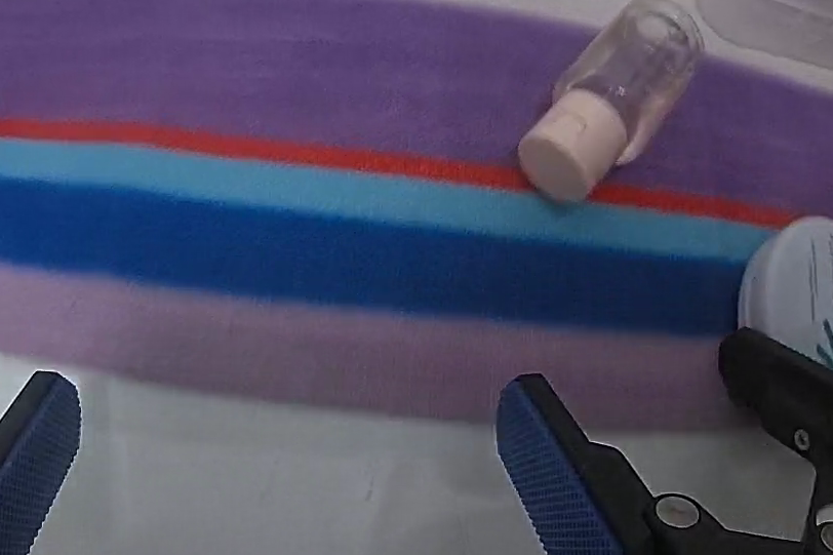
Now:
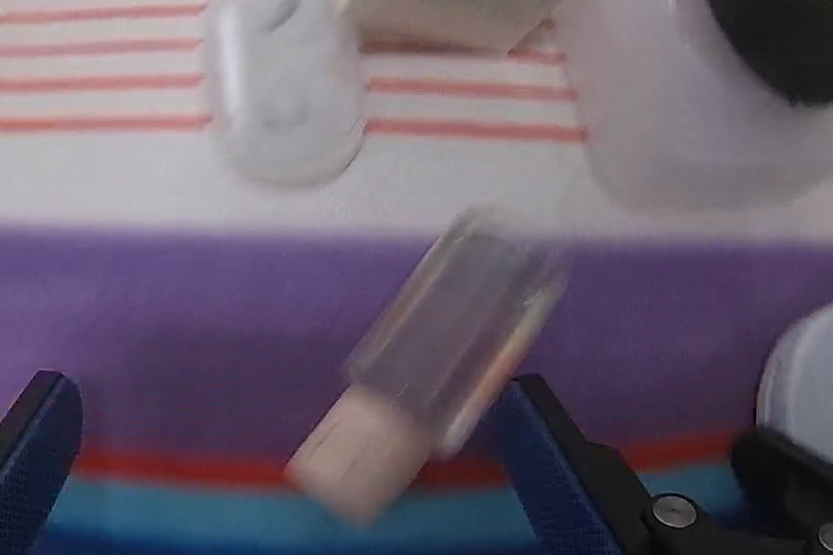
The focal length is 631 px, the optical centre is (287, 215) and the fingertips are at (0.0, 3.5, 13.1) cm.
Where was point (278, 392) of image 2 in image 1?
[494, 111]
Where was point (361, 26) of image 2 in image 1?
out of view
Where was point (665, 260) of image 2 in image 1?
[755, 81]
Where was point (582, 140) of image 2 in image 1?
out of view
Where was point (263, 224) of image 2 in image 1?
out of view
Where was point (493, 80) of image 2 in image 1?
out of view
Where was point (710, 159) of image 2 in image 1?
[785, 6]
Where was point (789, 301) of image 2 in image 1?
out of view
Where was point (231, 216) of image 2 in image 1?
out of view
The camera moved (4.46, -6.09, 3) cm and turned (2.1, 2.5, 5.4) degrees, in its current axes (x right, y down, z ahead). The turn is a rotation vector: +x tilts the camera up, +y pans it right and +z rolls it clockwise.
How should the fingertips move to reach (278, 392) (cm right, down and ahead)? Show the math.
In image 1: (494, 111)
Lens distortion: small
Without the rotation = (494, 111) rotated by (-2.1, -2.5, -5.4) degrees = (453, 118)
Parallax in y = 118 - 392 = -274 px
Pixels from centre = 118 - 215 = -97 px
Depth = (focal length · move down - pixels from centre · move ahead) / parallax = (631 · (-6.09) - (-97) · 3) / (-274) = (-3842.79 - (-291)) / (-274) = -3551.79 / (-274) = 13.0 cm
Right of the camera ≈ -0.2 cm
Down from the camera ≈ 3.8 cm
Offset = (right, down, depth) - fingertips = (-0.2, 3.8, 13.0) - (0.0, 3.5, 13.1) = (-0.2, 0.3, -0.1) cm
Between the fingers? yes
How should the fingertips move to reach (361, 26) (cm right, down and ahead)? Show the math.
In image 1: out of view, so can't triangulate
Depth ≈ 14.4 cm
Right of the camera ≈ 1.8 cm
Down from the camera ≈ -4.5 cm
Offset = (right, down, depth) - fingertips = (1.8, -4.5, 14.4) - (0.0, 3.5, 13.1) = (1.8, -8.0, 1.3) cm
Between the fingers? no
